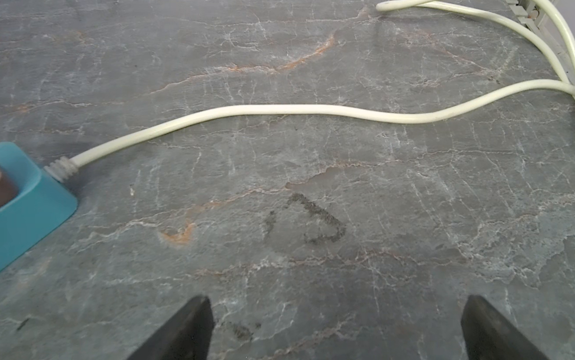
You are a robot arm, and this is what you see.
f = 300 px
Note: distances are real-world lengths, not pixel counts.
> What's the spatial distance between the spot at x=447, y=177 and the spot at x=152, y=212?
0.195 meters.
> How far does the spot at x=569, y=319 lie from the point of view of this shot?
0.144 meters.
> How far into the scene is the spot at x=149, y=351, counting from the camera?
0.083 meters.
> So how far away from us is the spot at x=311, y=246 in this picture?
0.181 meters.
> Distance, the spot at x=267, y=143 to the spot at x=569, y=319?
0.205 meters.
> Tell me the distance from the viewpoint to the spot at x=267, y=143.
0.225 meters.
